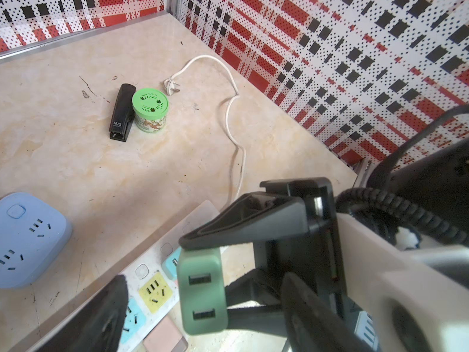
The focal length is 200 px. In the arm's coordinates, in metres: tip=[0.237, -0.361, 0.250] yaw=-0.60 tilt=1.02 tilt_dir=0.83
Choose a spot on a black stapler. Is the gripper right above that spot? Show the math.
Black stapler: pixel (121, 112)
Going straight down, the gripper lands at: (196, 289)
Error right in the image ≈ -0.110 m
Error up in the image ≈ 0.276 m
Image right, in the arm's axes = (cos(yaw), sin(yaw)) = (cos(-0.60), sin(-0.60)) = (0.825, -0.565)
Image up, in the arm's axes = (-sin(yaw), cos(yaw)) = (0.565, 0.825)
Move = error right × image right + error up × image up = -0.110 × (0.825, -0.565) + 0.276 × (0.565, 0.825) = (0.065, 0.290) m
Target = tip + move = (0.237, -0.361) + (0.065, 0.290) = (0.302, -0.071) m
Distance to move = √(0.065² + 0.290²) = 0.297 m
Lined up (within 0.02 m)? 0.297 ≥ 0.02, so no
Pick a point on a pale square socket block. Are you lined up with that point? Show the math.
Pale square socket block: pixel (12, 239)
Going straight down, the gripper lands at: (196, 289)
Error right in the image ≈ -0.202 m
Error up in the image ≈ 0.059 m
Image right, in the arm's axes = (cos(yaw), sin(yaw)) = (cos(-0.60), sin(-0.60)) = (0.825, -0.565)
Image up, in the arm's axes = (-sin(yaw), cos(yaw)) = (0.565, 0.825)
Move = error right × image right + error up × image up = -0.202 × (0.825, -0.565) + 0.059 × (0.565, 0.825) = (-0.133, 0.163) m
Target = tip + move = (0.237, -0.361) + (-0.133, 0.163) = (0.104, -0.198) m
Distance to move = √((-0.133)² + 0.163²) = 0.210 m
Lined up (within 0.02 m)? 0.210 ≥ 0.02, so no
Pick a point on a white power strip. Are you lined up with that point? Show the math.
White power strip: pixel (153, 292)
Going straight down, the gripper lands at: (196, 289)
Error right in the image ≈ -0.018 m
Error up in the image ≈ 0.006 m
Image right, in the arm's axes = (cos(yaw), sin(yaw)) = (cos(-0.60), sin(-0.60)) = (0.825, -0.565)
Image up, in the arm's axes = (-sin(yaw), cos(yaw)) = (0.565, 0.825)
Move = error right × image right + error up × image up = -0.018 × (0.825, -0.565) + 0.006 × (0.565, 0.825) = (-0.011, 0.015) m
Target = tip + move = (0.237, -0.361) + (-0.011, 0.015) = (0.226, -0.346) m
Distance to move = √((-0.011)² + 0.015²) = 0.019 m
Lined up (within 0.02 m)? 0.019 < 0.02, so yes
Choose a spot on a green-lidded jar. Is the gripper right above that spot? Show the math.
Green-lidded jar: pixel (150, 108)
Going straight down, the gripper lands at: (196, 289)
Error right in the image ≈ -0.058 m
Error up in the image ≈ 0.289 m
Image right, in the arm's axes = (cos(yaw), sin(yaw)) = (cos(-0.60), sin(-0.60)) = (0.825, -0.565)
Image up, in the arm's axes = (-sin(yaw), cos(yaw)) = (0.565, 0.825)
Move = error right × image right + error up × image up = -0.058 × (0.825, -0.565) + 0.289 × (0.565, 0.825) = (0.115, 0.271) m
Target = tip + move = (0.237, -0.361) + (0.115, 0.271) = (0.352, -0.090) m
Distance to move = √(0.115² + 0.271²) = 0.294 m
Lined up (within 0.02 m)? 0.294 ≥ 0.02, so no
